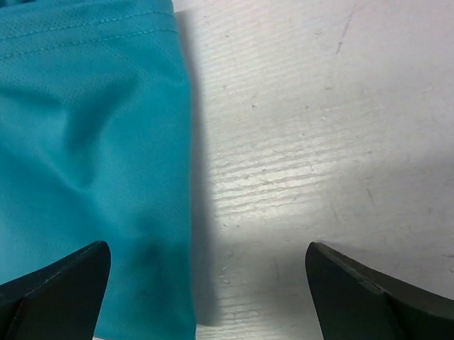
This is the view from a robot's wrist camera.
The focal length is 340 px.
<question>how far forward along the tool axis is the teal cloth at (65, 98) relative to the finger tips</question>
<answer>approx. 60mm</answer>
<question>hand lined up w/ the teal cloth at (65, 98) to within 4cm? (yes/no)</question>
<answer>no</answer>
